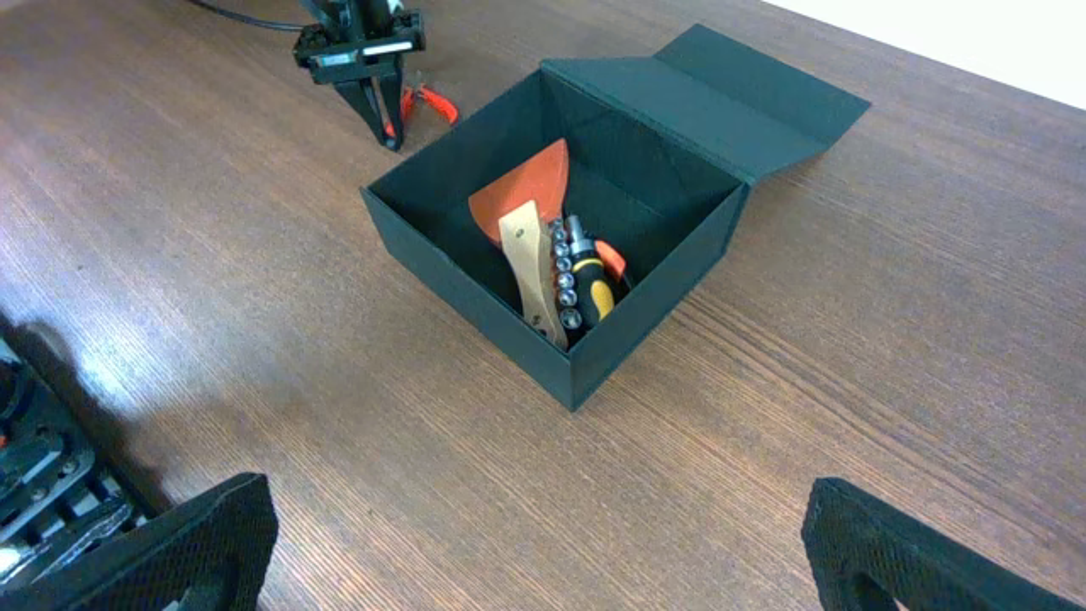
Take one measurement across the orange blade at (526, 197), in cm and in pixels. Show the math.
True size ~ 8.1 cm
Edges: (481, 227), (567, 172)
Size in the image = sqrt((567 - 481)**2 + (227 - 172)**2) = 102 px
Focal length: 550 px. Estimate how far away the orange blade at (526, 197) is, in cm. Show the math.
Distance = focal length * true size / size in the image = 550 * 8.1 / 102 = 43.7 cm
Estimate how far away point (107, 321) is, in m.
0.434
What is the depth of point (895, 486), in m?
0.341
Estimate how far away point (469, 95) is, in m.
0.556
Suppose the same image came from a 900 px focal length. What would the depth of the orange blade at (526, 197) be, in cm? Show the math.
Distance = focal length * true size / size in the image = 900 * 8.1 / 102 = 71.5 cm
